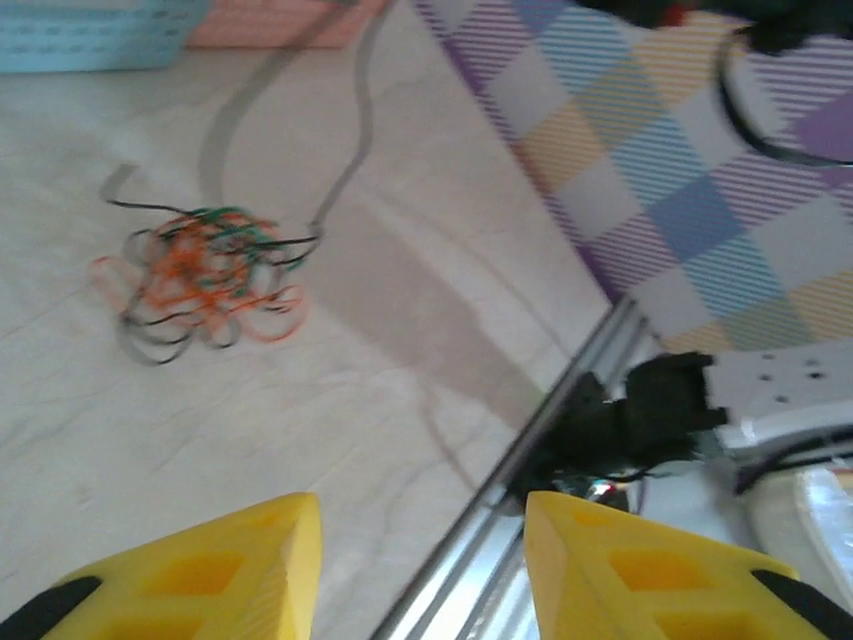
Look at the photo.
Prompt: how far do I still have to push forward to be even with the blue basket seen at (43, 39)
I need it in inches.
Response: approx. 10.4 in

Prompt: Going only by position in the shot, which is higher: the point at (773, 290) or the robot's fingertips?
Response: the point at (773, 290)

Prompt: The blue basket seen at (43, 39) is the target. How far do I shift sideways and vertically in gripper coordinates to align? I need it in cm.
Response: left: 21.1 cm / up: 8.7 cm

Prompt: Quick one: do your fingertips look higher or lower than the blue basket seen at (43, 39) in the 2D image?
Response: lower

